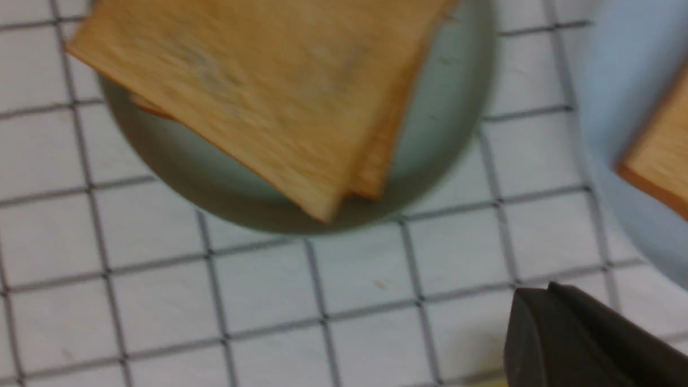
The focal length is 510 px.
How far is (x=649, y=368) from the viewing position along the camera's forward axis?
0.085 m

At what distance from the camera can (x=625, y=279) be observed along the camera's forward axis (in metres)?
0.260

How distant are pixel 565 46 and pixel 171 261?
0.743 feet

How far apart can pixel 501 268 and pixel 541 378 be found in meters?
0.176

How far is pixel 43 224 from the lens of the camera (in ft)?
0.811

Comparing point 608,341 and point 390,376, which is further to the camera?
point 390,376

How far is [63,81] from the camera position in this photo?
0.826 ft

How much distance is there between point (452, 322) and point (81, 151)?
200mm

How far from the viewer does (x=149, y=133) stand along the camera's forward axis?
23.8 centimetres

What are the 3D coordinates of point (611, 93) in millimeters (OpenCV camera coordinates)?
(136, -51, 262)

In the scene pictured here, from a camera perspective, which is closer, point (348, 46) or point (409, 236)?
point (348, 46)

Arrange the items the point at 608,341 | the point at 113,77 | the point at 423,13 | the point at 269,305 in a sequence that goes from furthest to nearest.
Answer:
the point at 269,305 → the point at 423,13 → the point at 113,77 → the point at 608,341

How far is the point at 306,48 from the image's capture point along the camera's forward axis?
0.221m

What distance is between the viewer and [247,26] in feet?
0.700

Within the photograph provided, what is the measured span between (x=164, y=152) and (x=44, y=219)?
0.068 m

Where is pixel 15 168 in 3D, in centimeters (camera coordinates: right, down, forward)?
(-15.8, -1.2, 24.8)

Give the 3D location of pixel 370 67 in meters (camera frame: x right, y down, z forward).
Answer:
(0.011, -0.055, 0.222)

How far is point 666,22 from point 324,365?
24.7cm

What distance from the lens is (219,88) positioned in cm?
21.1

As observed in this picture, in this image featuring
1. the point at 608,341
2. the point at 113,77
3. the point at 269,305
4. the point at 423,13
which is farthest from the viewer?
the point at 269,305

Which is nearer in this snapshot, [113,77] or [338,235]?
[113,77]

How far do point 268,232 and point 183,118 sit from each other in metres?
0.062

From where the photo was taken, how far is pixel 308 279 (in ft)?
0.828
